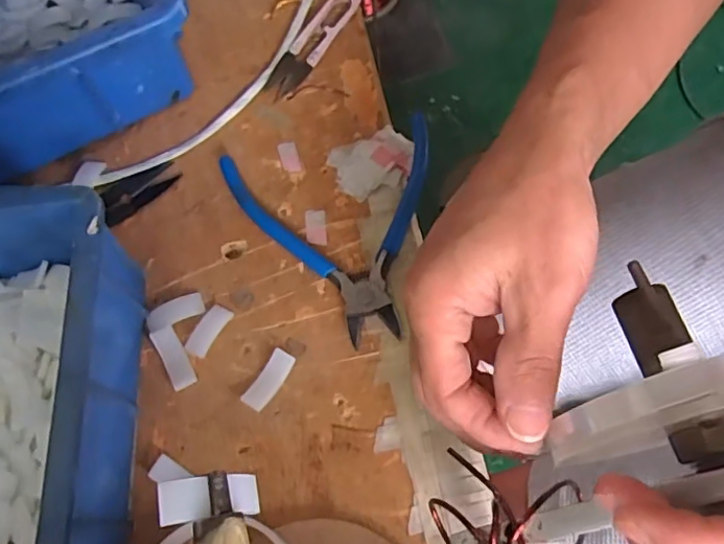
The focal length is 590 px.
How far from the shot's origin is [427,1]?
54.80 inches

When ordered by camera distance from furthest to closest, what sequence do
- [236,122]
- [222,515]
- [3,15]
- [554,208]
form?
[3,15] → [236,122] → [554,208] → [222,515]

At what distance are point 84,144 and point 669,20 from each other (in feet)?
1.119

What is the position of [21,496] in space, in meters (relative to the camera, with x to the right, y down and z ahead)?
(-0.158, 0.104, 0.273)

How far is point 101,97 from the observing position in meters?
0.352

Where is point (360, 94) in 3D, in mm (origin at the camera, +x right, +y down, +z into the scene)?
(-1, -116, 388)

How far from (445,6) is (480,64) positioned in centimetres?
25.3

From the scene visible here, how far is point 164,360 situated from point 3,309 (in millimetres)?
84

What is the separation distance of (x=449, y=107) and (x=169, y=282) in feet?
3.396

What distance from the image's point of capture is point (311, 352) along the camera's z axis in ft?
1.041

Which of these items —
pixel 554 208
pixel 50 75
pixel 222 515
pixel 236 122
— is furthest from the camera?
pixel 236 122

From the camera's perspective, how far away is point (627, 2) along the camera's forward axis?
26.2 centimetres

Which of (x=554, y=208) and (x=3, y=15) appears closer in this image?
(x=554, y=208)

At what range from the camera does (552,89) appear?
238mm

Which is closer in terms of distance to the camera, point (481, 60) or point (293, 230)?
point (293, 230)

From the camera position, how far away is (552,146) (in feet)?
0.745

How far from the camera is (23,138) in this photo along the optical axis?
352 millimetres

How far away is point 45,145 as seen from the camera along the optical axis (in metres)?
0.365

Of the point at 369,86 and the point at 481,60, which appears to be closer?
the point at 369,86

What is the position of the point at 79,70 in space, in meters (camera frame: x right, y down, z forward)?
(-0.153, -0.109, 0.321)

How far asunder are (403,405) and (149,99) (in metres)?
0.249

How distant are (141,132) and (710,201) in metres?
0.360

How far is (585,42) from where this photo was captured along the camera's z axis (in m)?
0.247
